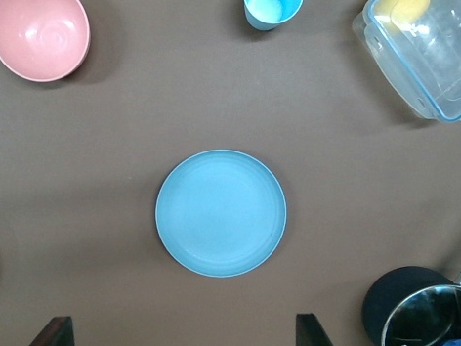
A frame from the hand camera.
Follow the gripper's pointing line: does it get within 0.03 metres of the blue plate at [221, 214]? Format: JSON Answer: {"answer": false}
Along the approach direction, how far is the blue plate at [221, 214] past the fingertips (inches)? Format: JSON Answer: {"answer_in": 16.8}
